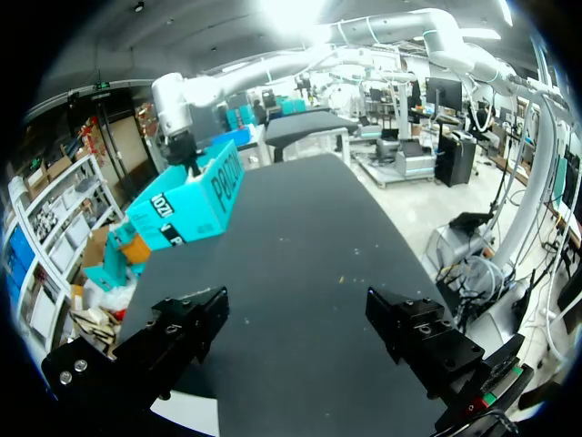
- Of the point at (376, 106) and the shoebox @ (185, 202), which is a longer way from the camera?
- That would be the point at (376, 106).
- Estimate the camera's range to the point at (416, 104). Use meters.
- Estimated at 1.57 m.
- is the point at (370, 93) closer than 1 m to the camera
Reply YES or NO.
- NO
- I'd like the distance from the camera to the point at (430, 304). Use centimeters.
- Its depth is about 7 cm.
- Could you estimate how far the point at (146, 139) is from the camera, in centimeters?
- The point at (146, 139) sits about 272 cm away.
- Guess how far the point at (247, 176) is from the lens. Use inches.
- It's 30 in away.
